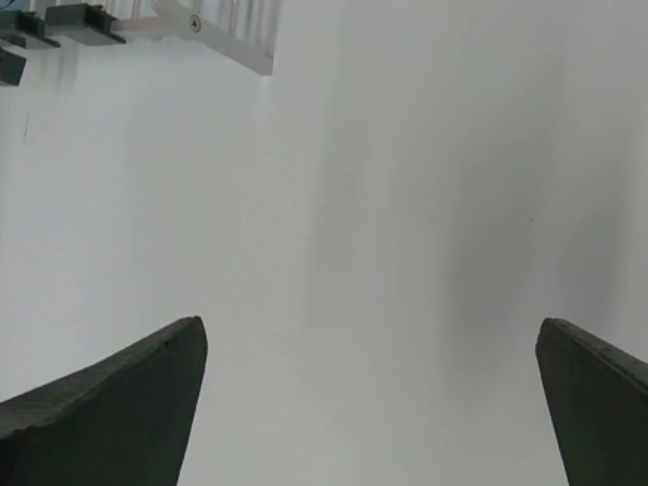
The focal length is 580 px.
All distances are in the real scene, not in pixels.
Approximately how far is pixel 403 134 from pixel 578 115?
8.8 cm

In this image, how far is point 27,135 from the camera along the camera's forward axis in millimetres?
461

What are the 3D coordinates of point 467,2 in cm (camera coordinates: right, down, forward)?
(7.3, -12.2, 29.3)

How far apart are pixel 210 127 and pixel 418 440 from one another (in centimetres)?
22.5

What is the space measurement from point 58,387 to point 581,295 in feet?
0.731

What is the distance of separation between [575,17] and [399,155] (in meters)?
0.107

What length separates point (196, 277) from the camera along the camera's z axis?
1.207 feet

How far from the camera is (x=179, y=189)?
14.97 inches

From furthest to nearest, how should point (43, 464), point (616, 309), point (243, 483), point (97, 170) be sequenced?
point (97, 170)
point (243, 483)
point (616, 309)
point (43, 464)

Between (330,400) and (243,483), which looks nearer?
(330,400)

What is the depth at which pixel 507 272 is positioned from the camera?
27.2cm

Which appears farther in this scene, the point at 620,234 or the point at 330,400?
the point at 330,400

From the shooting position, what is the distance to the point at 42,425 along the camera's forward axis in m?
0.083

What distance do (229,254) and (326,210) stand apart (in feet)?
0.231

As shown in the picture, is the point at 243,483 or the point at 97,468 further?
the point at 243,483

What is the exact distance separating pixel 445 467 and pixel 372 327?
0.259 ft

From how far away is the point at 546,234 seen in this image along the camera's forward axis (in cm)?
26.4

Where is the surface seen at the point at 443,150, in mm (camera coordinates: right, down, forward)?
(61, -47, 293)

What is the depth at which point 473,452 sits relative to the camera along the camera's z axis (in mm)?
273

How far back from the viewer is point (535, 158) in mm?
270

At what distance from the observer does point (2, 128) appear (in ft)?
1.564

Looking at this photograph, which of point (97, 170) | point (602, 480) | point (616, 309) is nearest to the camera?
point (602, 480)

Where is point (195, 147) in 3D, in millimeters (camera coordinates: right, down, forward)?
(-80, -60, 377)
